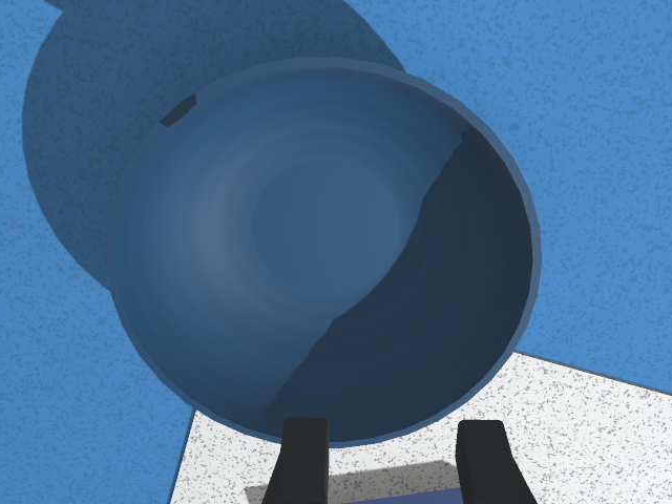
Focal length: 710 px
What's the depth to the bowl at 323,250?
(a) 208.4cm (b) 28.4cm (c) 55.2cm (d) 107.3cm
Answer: b
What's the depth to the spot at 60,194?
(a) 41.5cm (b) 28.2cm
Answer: b
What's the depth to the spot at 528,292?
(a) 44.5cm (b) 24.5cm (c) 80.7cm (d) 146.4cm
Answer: b
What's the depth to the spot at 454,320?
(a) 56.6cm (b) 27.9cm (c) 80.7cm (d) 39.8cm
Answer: b
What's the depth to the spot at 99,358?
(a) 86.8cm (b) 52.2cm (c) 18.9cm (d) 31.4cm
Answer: d
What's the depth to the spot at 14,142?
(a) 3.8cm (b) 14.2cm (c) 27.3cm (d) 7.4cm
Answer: c
